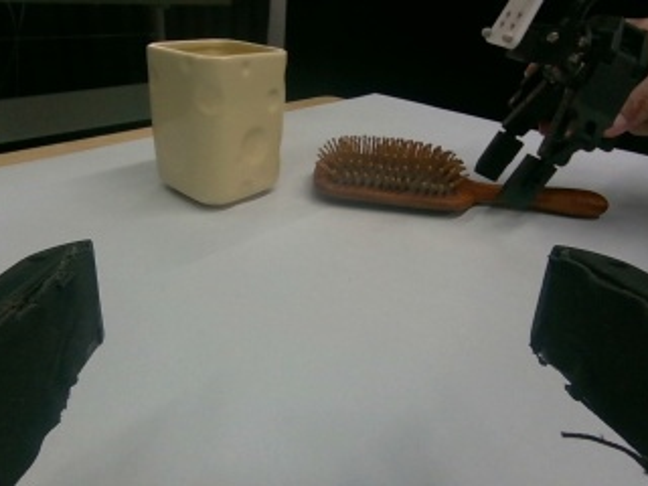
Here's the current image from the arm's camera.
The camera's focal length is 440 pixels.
For the cream square cup @ (219, 114), the width is 3.9 inches.
Going straight from the cream square cup @ (219, 114) to the brush @ (414, 177) covers 6.2 inches.
